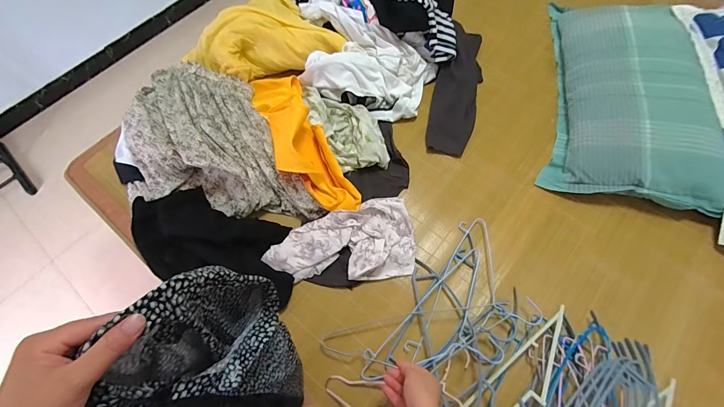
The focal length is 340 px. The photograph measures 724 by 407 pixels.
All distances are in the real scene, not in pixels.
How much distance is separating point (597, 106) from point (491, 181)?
1.055 ft

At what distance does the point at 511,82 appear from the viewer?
1.004 meters

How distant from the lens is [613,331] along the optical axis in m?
0.719

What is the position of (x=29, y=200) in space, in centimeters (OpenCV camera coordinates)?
(-137.7, -1.1, 140.8)

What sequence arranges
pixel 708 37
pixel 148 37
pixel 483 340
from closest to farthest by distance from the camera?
1. pixel 483 340
2. pixel 708 37
3. pixel 148 37

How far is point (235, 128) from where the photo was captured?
83.5 centimetres

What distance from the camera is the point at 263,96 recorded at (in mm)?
940

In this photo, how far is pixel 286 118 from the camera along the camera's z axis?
30.65 inches

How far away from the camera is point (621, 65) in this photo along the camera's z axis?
0.871m

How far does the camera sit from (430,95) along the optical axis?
0.977 metres

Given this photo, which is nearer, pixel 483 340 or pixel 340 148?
pixel 483 340

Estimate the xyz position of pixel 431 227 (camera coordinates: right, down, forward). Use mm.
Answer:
(167, 59, 824)

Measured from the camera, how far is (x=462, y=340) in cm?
69.7

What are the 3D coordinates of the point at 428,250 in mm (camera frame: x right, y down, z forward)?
(156, 111, 798)

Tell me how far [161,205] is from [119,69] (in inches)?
51.97

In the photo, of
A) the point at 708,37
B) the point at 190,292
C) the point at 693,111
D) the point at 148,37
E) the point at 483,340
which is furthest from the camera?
the point at 148,37

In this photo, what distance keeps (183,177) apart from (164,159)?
6.0 cm

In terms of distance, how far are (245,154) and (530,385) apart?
2.583 ft

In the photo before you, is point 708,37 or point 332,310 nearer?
point 332,310

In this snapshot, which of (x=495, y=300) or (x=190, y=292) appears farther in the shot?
(x=495, y=300)

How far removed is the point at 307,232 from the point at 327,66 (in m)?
0.446

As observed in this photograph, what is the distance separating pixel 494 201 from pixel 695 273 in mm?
460

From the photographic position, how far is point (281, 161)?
2.606ft
